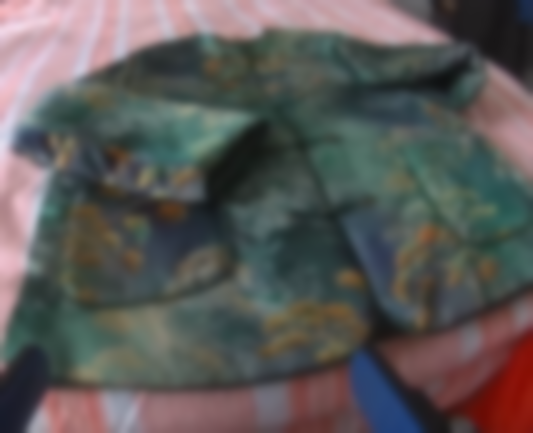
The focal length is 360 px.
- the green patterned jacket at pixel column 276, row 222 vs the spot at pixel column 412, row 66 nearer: The green patterned jacket at pixel column 276, row 222
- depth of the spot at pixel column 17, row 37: 81.0 cm
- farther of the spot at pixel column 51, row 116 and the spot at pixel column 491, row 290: The spot at pixel column 51, row 116
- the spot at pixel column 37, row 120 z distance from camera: 38.1 cm
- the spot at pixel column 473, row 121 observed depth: 51.2 cm
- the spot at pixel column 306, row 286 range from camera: 29.1 cm
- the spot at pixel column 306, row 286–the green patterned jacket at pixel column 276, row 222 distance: 7.2 cm
